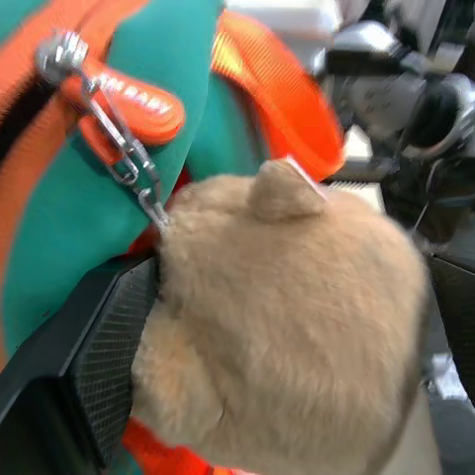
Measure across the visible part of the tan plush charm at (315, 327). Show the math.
True span ≈ 5.8 cm
Edge pixels: (162, 291), (419, 352)
Span in the image = √((419 - 162)² + (352 - 291)²) = 264 px
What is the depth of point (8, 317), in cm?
7.8
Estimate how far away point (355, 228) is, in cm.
8.7
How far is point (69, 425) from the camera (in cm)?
6.1
